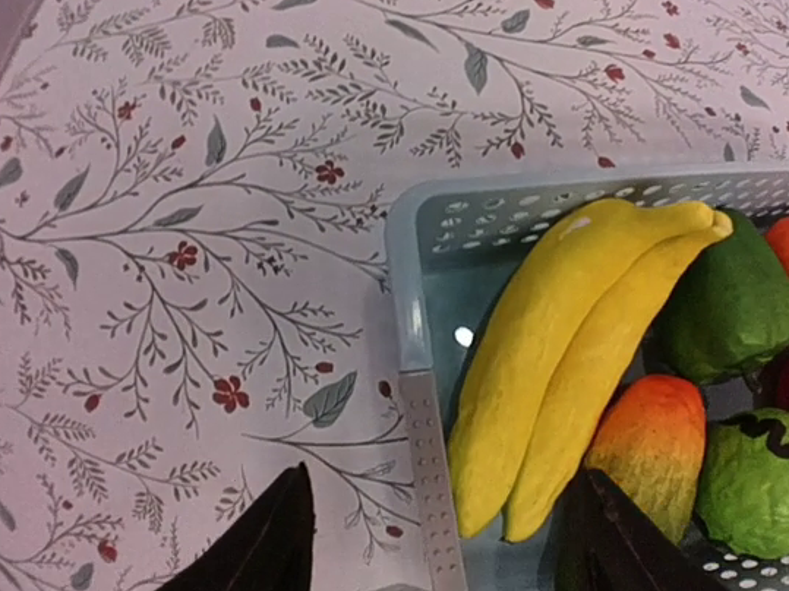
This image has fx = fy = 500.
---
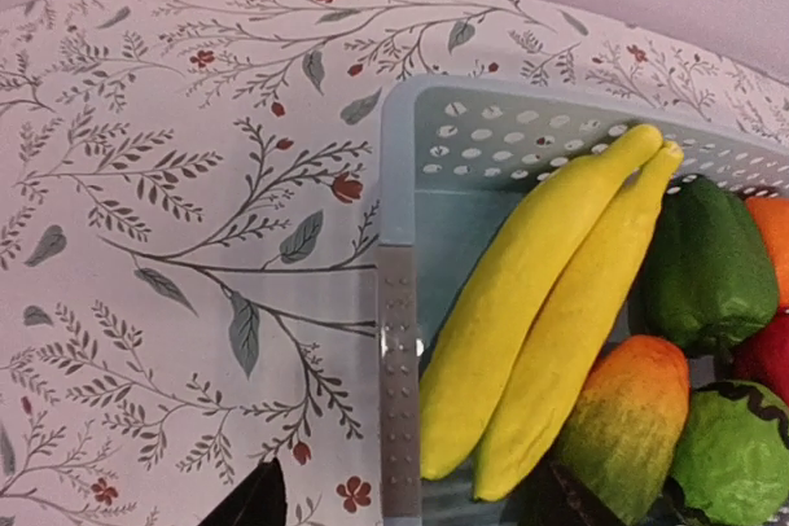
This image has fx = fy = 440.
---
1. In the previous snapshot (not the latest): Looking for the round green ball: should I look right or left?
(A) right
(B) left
A
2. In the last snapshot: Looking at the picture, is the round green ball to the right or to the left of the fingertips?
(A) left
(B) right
B
